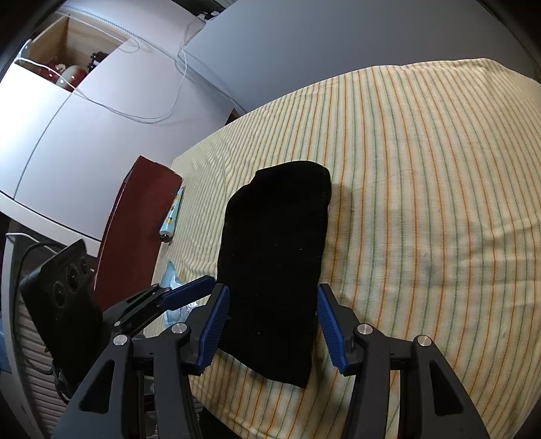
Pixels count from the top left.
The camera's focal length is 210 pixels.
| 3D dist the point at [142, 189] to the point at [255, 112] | 9.2 in |
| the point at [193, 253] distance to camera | 10.2 in |
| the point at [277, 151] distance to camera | 8.7 in |
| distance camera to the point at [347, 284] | 5.0 in |
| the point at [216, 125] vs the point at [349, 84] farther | the point at [216, 125] |
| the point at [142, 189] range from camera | 12.5 in |
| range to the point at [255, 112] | 11.5 in |
